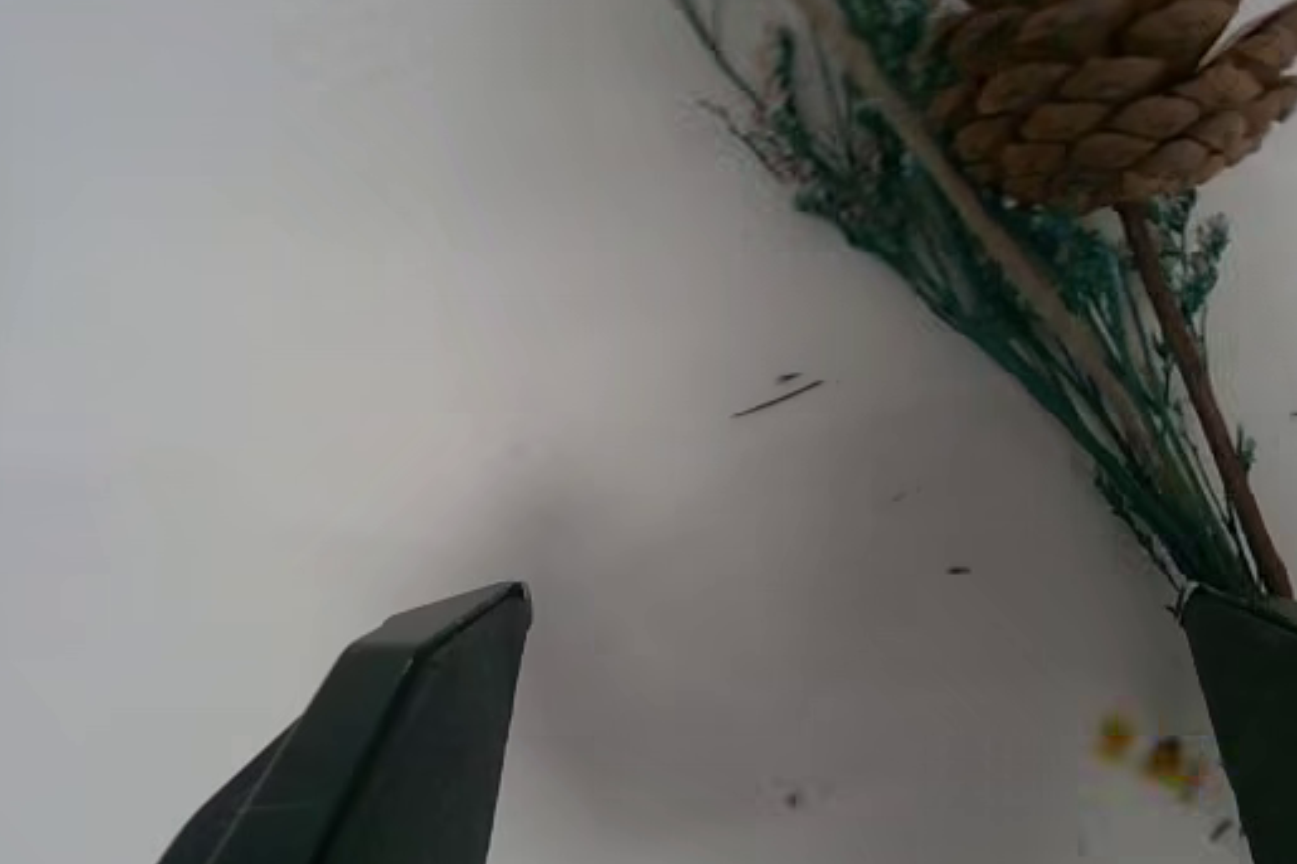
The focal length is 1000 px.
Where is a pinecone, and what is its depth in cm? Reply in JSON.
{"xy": [1094, 99], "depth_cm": 10.0}
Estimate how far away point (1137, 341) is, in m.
0.119
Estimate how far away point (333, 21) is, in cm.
13.2
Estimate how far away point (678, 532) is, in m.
0.125
